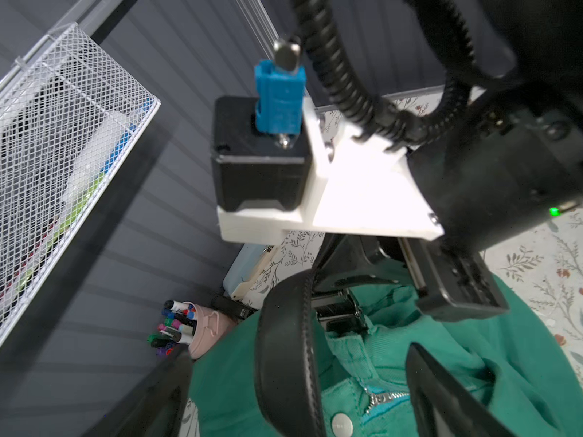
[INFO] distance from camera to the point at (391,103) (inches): 3.3
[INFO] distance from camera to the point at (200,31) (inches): 20.4
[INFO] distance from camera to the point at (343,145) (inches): 3.5
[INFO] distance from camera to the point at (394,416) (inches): 8.0
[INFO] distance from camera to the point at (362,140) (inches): 3.4
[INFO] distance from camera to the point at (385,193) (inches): 4.1
